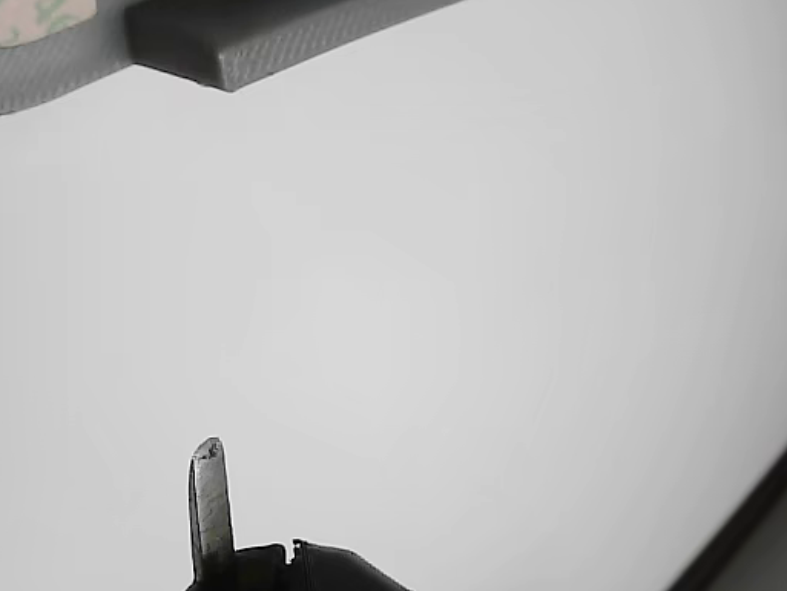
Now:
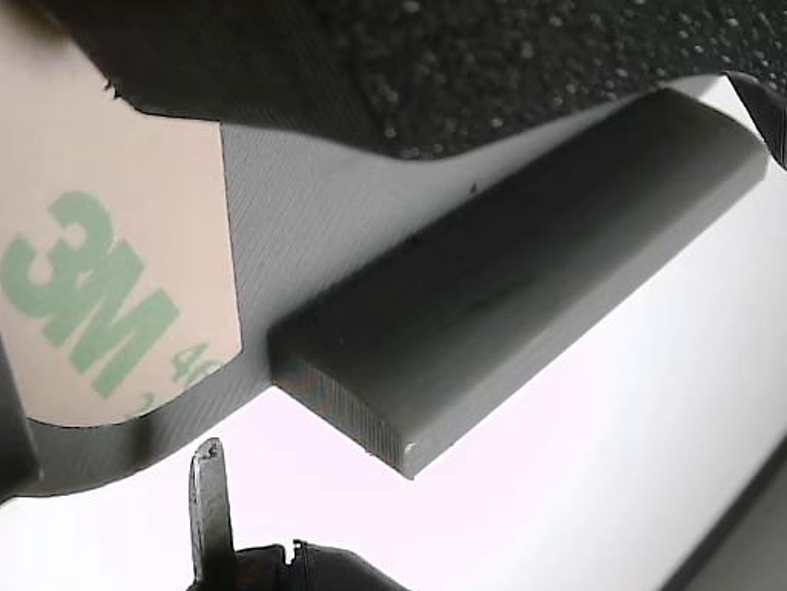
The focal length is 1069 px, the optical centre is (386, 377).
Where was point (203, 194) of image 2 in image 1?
out of view
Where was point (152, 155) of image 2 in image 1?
out of view
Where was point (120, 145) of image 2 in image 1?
out of view
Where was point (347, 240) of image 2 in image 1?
out of view
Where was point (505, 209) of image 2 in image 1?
out of view
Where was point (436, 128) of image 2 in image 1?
out of view
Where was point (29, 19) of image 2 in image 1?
out of view
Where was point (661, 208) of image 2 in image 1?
out of view
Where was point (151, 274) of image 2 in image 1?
out of view
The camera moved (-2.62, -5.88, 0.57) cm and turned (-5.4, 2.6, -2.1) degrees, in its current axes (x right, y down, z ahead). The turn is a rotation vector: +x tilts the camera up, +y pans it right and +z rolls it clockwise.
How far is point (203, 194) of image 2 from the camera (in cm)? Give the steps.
In image 1: out of view, so can't triangulate
Estimated depth ≈ 9.9 cm
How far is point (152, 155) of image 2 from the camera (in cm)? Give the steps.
In image 1: out of view, so can't triangulate
Estimated depth ≈ 9.2 cm
